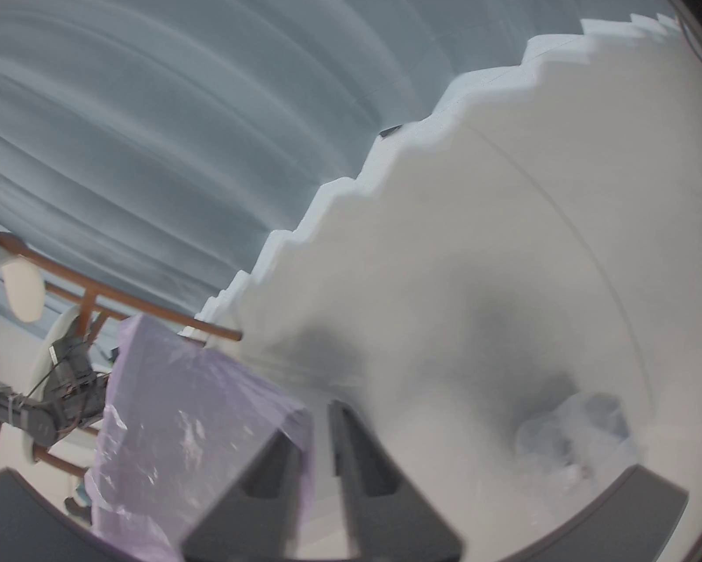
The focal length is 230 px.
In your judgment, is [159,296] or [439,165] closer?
[439,165]

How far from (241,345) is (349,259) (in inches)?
14.56

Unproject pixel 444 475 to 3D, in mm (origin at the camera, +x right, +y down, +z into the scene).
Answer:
(92, 175, 160)

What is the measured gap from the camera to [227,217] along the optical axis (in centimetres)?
55.0

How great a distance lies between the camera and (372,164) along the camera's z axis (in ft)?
1.570

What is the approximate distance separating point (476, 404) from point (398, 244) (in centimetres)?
22.8

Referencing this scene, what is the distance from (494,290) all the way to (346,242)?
26.8cm

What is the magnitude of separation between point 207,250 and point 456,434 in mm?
640

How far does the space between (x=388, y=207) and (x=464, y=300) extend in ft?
0.706

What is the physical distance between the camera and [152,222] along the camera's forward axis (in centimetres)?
42.4

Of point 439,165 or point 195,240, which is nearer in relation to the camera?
point 439,165

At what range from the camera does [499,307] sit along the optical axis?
0.204 meters

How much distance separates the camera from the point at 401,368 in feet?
0.800

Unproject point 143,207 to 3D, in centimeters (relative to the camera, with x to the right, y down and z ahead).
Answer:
(-49.4, -18.9, 40.2)

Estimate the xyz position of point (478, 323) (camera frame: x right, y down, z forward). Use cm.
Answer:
(12.9, 4.1, 21.2)

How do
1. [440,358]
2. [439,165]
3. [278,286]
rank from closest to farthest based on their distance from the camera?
[440,358] → [439,165] → [278,286]

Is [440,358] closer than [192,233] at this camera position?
Yes

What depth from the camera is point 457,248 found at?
0.867ft

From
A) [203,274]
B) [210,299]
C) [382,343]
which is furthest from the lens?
[210,299]

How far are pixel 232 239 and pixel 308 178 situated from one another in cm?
26.3

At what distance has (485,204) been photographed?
0.261m

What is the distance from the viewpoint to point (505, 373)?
6.88 inches

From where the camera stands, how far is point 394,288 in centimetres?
30.2
